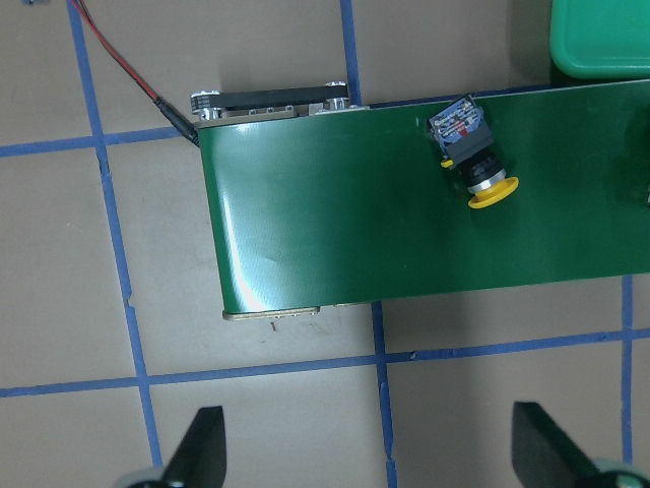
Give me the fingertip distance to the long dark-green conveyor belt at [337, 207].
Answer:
Approximately 22.5 cm.
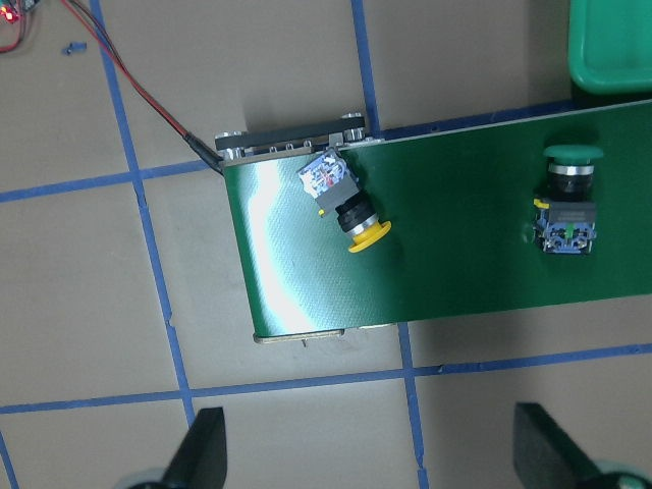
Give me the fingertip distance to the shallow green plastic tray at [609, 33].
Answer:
Approximately 40.3 cm.
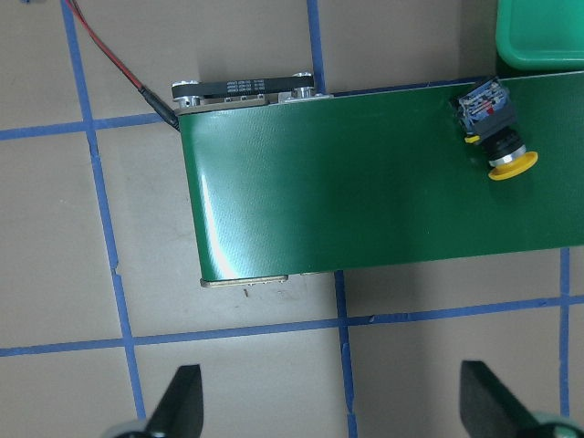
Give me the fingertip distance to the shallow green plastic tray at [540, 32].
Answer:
Approximately 40.9 cm.
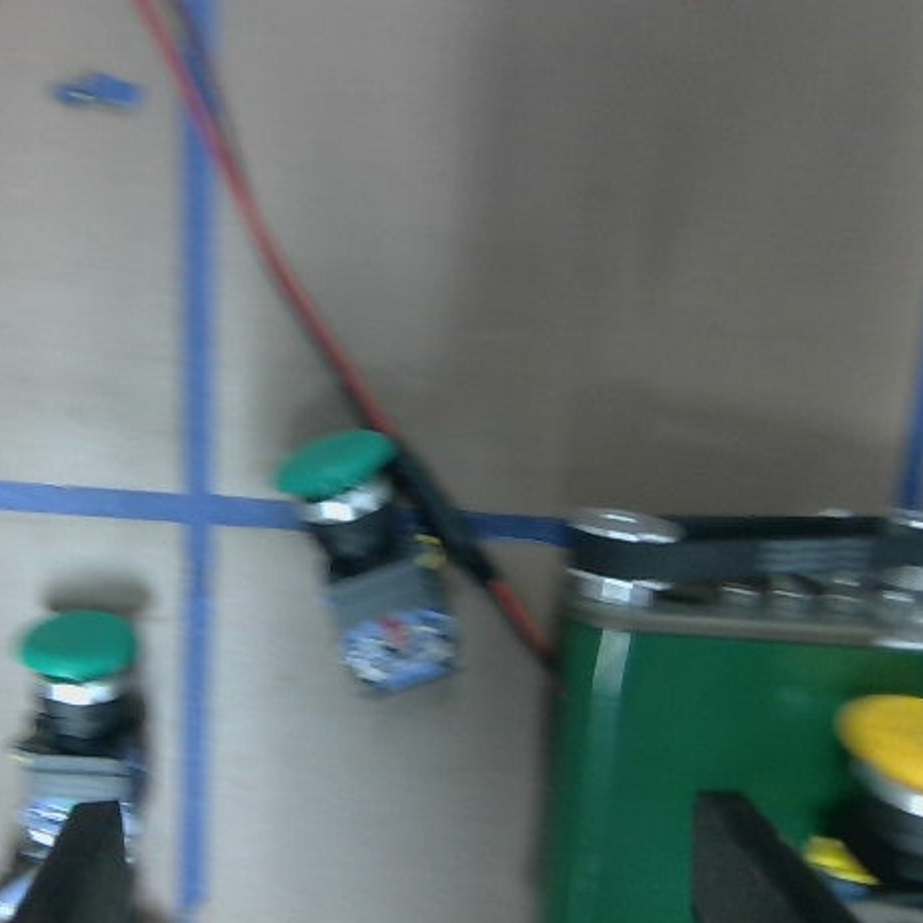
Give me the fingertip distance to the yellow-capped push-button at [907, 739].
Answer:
Approximately 16.4 cm.
